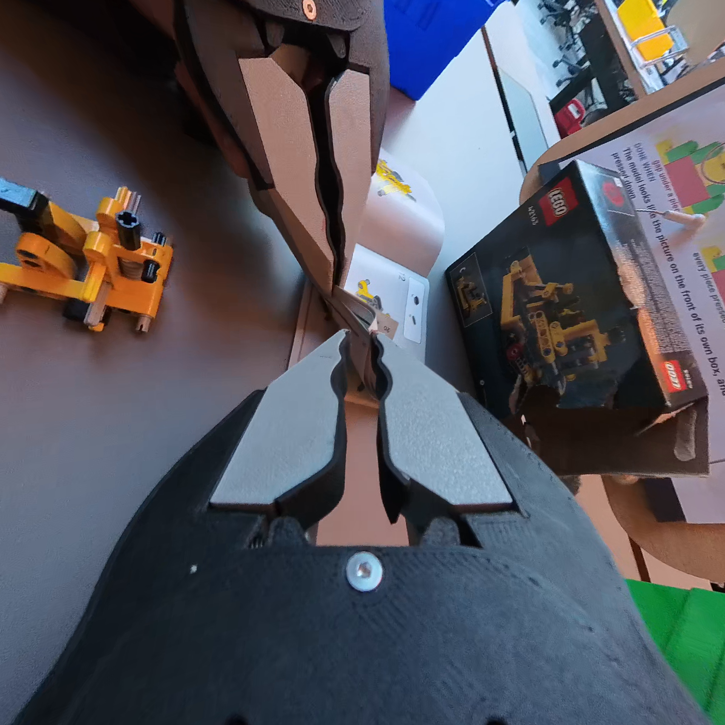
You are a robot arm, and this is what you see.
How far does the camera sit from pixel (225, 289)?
Approximately 173 mm.
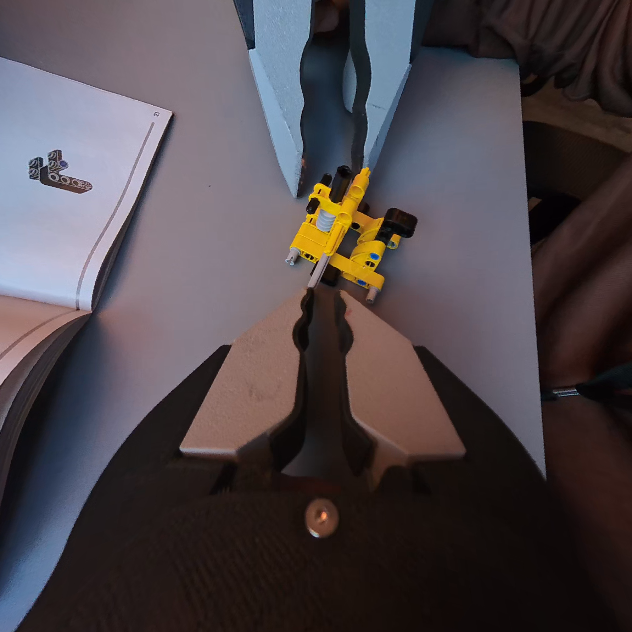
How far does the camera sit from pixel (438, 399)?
Approximately 75 mm.
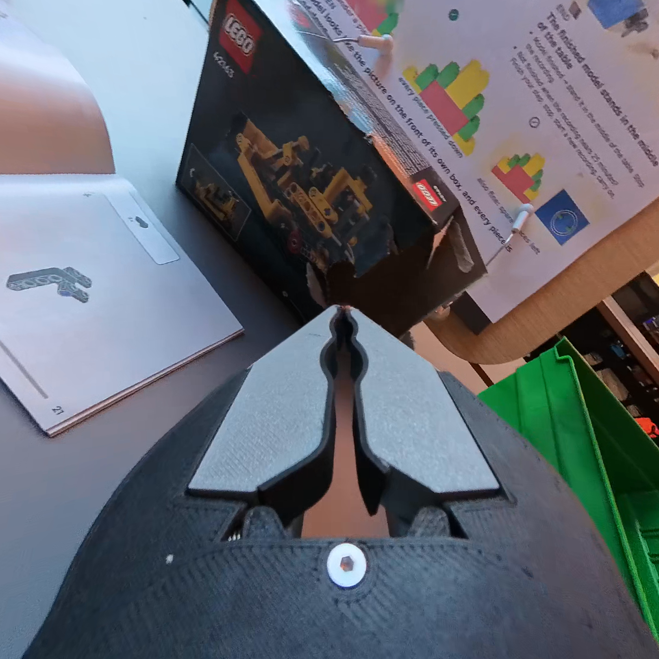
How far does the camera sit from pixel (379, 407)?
Approximately 82 mm.
